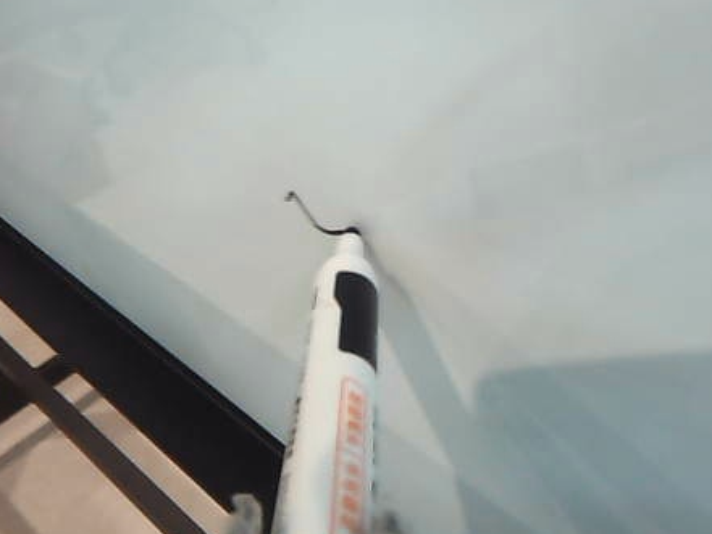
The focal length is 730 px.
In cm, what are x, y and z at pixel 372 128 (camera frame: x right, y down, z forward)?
(0.4, -3.5, 18.3)

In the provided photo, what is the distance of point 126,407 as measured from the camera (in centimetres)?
38.6

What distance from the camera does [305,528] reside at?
9.8 centimetres

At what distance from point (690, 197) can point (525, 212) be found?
3.8 centimetres

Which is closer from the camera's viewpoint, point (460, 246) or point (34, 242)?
point (460, 246)

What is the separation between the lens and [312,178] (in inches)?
8.45

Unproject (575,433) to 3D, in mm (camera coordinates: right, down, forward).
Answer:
(56, 42, 186)

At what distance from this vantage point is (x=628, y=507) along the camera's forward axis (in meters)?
0.186

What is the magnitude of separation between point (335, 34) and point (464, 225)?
5.6 centimetres

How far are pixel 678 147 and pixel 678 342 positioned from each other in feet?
0.142

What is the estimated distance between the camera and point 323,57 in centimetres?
18.3

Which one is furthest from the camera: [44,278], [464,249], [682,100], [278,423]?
[44,278]

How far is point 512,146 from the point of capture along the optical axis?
0.153 m

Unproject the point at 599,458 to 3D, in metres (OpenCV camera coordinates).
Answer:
(0.061, 0.048, 0.185)

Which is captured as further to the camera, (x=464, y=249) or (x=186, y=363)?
(x=186, y=363)

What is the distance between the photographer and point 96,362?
0.412m

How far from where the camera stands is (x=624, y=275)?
0.149m

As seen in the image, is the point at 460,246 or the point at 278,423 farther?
the point at 278,423

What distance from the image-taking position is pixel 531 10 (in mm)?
132

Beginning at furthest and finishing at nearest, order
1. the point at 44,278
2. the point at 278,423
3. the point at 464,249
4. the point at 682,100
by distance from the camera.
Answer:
the point at 44,278 > the point at 278,423 > the point at 464,249 > the point at 682,100

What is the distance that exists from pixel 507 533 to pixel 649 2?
175mm

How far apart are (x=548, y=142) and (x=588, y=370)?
5.8cm

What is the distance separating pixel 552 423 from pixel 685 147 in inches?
3.55
